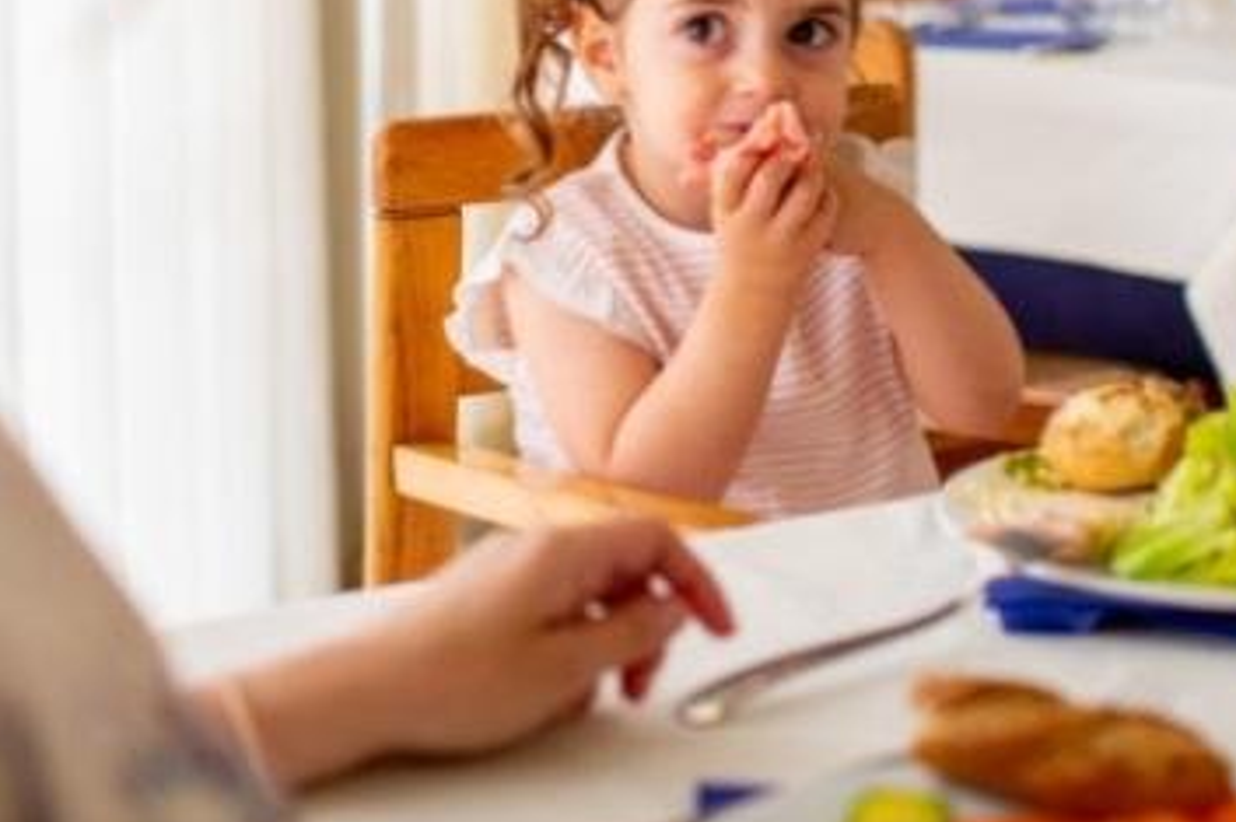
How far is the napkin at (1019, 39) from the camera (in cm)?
330.3
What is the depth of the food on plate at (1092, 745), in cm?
83.6
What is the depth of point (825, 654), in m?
0.988
